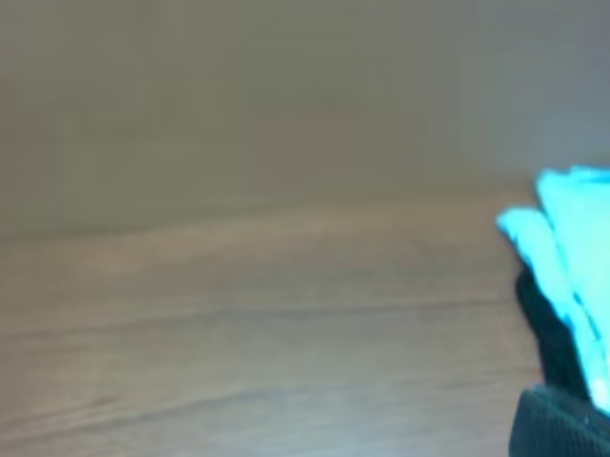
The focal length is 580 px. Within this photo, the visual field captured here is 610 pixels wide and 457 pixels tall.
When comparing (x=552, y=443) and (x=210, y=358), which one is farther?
(x=210, y=358)

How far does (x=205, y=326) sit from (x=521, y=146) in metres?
0.442

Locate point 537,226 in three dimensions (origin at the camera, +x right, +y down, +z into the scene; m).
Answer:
(0.259, -0.003, 0.678)

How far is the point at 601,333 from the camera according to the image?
57.8 centimetres

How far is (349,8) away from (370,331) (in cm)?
33.3

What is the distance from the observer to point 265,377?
0.598 m

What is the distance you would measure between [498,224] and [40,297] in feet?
1.835

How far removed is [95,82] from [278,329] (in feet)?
1.095

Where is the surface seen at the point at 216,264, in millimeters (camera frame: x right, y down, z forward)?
(-110, 43, 699)

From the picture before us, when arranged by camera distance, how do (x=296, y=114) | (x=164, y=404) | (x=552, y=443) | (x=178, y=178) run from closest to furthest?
(x=552, y=443) < (x=164, y=404) < (x=296, y=114) < (x=178, y=178)

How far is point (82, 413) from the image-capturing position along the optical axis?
58.0cm

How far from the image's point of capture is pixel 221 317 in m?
0.649

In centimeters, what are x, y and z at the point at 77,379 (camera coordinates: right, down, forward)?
(-24.5, 16.3, 60.4)

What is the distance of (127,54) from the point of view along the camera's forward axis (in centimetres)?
57.4

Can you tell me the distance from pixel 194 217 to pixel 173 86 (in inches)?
7.75

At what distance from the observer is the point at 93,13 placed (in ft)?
1.754

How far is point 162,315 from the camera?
2.140 ft

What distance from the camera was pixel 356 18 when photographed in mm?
576

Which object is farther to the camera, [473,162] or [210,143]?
[473,162]

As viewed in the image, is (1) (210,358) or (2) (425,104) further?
(2) (425,104)

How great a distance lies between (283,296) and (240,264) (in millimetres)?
71

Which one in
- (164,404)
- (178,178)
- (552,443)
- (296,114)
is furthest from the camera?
(178,178)

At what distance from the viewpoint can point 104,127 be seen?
64.3 centimetres
